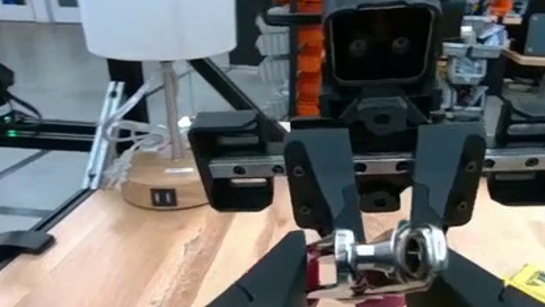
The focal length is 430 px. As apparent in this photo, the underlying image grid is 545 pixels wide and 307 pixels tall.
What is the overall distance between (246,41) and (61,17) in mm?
3251

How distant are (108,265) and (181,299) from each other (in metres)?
0.090

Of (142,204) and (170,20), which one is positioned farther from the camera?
(142,204)

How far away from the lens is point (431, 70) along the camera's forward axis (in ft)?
0.630

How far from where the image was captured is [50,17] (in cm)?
571.4

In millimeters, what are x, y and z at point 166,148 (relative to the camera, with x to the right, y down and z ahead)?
(-130, -5, 543)

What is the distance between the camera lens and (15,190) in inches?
92.33

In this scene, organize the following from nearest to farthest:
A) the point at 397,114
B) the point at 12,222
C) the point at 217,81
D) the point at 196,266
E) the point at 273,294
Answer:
the point at 273,294, the point at 397,114, the point at 196,266, the point at 217,81, the point at 12,222

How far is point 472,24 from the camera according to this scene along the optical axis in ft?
6.287

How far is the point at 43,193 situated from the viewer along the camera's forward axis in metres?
2.310

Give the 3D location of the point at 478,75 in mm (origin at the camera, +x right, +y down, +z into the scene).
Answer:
(999, -379, 1981)

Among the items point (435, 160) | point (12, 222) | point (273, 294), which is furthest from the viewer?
point (12, 222)

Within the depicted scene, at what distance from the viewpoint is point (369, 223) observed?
1.492ft

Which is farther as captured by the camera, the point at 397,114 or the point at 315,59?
the point at 315,59

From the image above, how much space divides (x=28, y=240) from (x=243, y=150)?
311mm

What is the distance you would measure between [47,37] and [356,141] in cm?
635.2

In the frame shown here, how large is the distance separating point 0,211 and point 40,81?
7.027 ft

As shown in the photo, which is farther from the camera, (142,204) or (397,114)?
(142,204)

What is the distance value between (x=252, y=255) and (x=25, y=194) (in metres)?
2.267

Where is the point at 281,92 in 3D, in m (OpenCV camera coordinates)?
(0.068, -0.385, 2.737)

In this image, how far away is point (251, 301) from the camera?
0.067 m

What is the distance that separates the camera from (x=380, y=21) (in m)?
0.179

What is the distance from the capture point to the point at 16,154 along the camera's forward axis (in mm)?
2766
